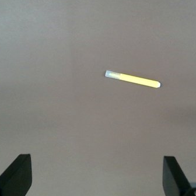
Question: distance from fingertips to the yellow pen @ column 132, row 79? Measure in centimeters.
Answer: Estimated at 38.4 centimeters.

